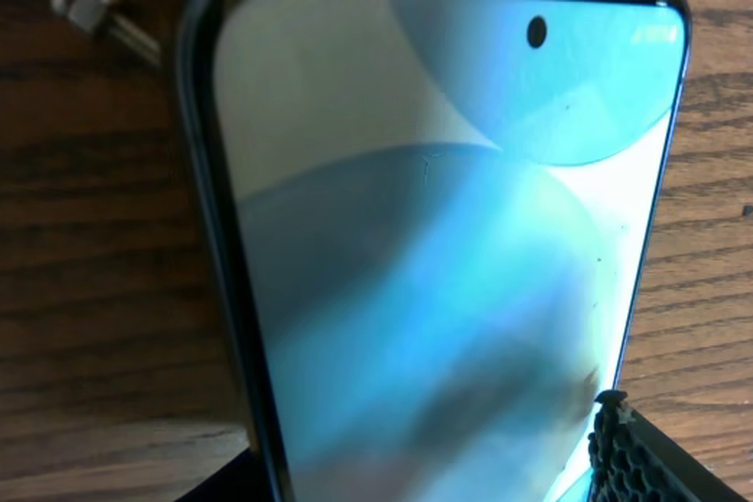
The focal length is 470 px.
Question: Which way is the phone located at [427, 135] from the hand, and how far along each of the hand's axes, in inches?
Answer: Shift 0.1 in left, 2.3 in up and 0.2 in back.

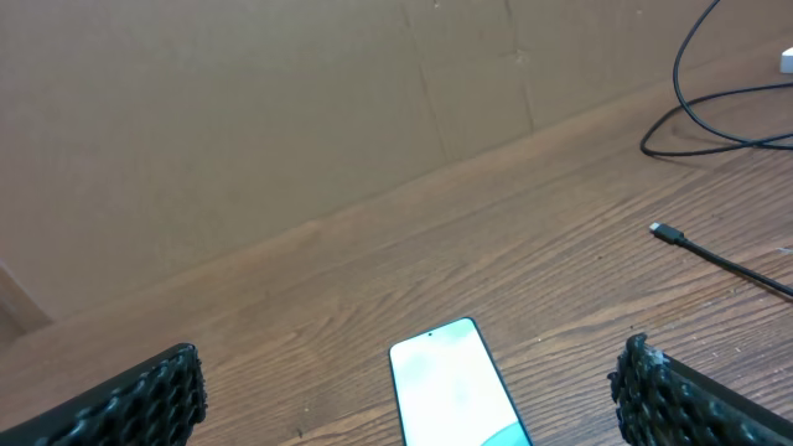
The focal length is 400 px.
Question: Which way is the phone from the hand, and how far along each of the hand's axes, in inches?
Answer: Shift 1.6 in right, 6.2 in down and 4.5 in forward.

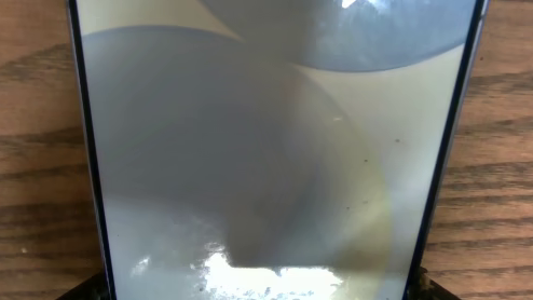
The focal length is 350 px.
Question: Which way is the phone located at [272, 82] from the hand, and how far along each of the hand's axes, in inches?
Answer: Shift 0.2 in right, 2.3 in up and 0.2 in back.

